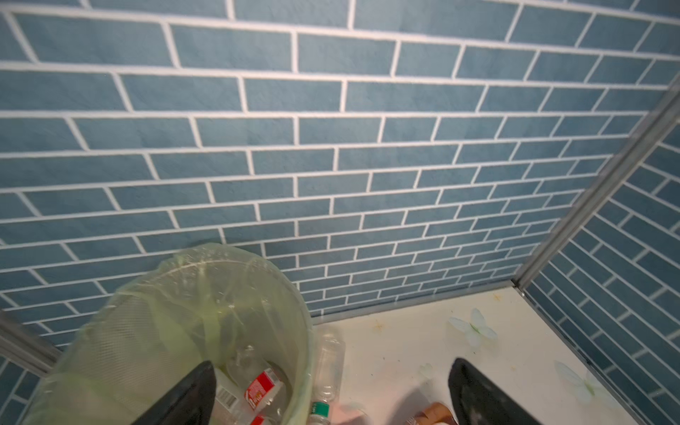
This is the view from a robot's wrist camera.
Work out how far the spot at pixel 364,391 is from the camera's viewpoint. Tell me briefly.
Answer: The spot at pixel 364,391 sits 50.3 centimetres from the camera.
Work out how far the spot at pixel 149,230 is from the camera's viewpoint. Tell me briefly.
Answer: The spot at pixel 149,230 sits 37.1 centimetres from the camera.
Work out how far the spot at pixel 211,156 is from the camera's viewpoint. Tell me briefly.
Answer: The spot at pixel 211,156 sits 32.3 centimetres from the camera.
